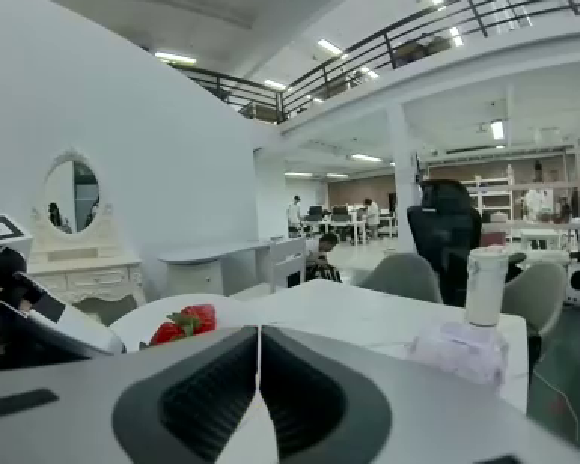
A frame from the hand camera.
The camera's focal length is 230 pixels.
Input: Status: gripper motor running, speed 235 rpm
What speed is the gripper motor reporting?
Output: 235 rpm
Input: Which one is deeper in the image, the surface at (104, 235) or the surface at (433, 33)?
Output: The surface at (433, 33).
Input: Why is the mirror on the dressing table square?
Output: It isn't square; it's oval.
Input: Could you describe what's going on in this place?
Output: This is a bright, open indoor workspace with white walls, a high ceiling and a railed upper level. A white table with chairs around it is in the foreground, and an ornate vanity stands against the left wall. In the background, several people are around desks and shelves.
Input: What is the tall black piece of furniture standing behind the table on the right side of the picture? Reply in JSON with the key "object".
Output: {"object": "office chair"}
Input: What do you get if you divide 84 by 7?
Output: Dividing 84 by 7 gives 12.
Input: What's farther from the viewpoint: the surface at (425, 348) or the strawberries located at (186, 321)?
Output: The surface at (425, 348).
